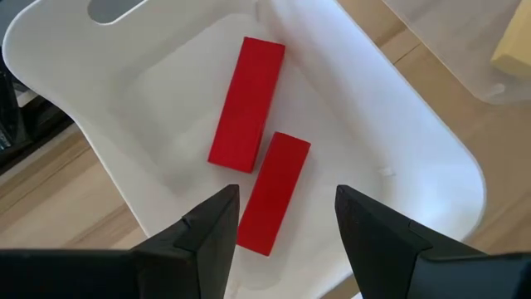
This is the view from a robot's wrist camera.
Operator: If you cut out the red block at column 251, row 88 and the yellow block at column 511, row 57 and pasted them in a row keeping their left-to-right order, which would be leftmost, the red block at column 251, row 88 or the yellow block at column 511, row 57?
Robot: the red block
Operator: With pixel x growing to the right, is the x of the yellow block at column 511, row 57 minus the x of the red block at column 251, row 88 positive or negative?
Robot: positive
